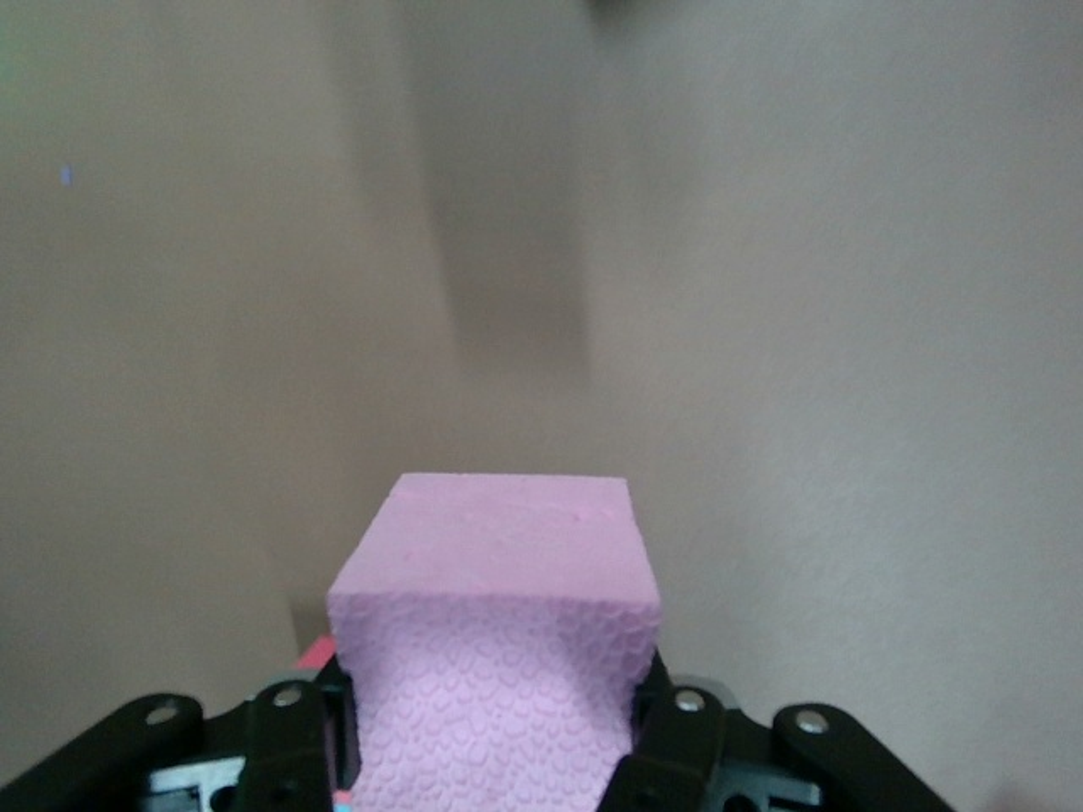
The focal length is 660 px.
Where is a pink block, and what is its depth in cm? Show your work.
Position in the image: (494, 604)
Edge pixels: (337, 642), (654, 642)
Apparent span = 654 − 337 = 317 px
True span ≈ 5.8 cm
Distance from the camera = focal length × true span / apparent span = 660 × 5.8 / 317 = 12.1 cm
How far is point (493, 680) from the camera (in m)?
0.120
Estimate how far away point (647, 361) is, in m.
0.297
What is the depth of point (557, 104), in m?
0.277
